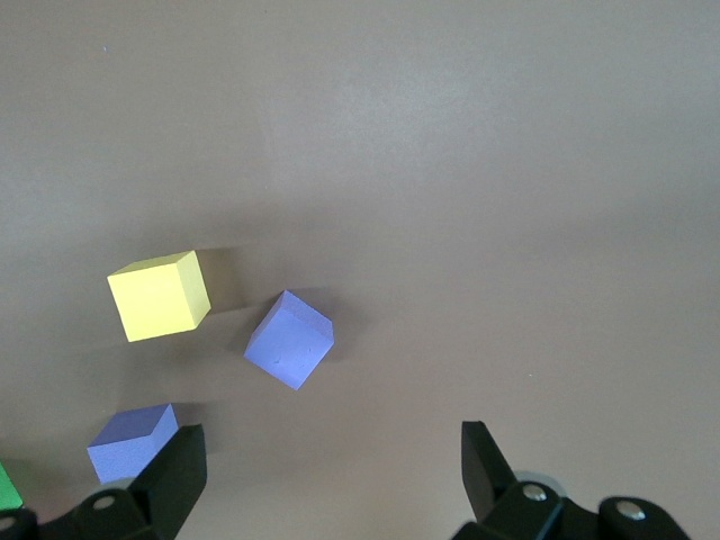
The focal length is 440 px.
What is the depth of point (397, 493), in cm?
51.9
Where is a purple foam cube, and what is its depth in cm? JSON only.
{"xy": [294, 338], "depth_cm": 39.7}
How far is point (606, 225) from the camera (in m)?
0.464
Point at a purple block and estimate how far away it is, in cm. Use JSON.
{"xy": [133, 435], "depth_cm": 41.3}
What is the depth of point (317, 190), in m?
0.428
